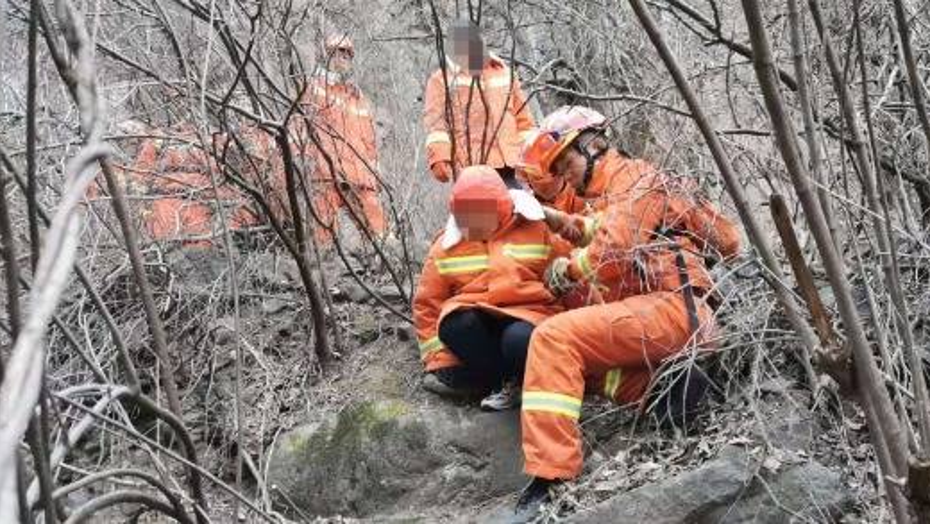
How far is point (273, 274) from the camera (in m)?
6.434
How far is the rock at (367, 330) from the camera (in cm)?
618.8
